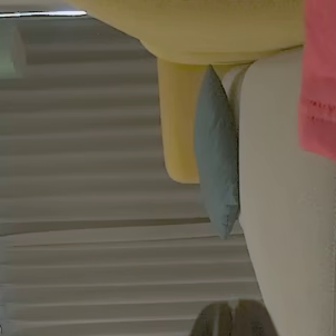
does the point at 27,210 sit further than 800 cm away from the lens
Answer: Nope
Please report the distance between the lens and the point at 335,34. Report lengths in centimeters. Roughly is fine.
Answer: 18 cm
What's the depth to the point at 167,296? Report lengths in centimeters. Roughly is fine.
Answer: 415 cm
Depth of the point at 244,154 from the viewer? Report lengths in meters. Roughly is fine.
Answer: 1.49 m
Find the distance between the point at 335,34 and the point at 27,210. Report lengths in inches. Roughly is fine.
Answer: 159 in
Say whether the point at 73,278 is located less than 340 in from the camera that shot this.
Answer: Yep
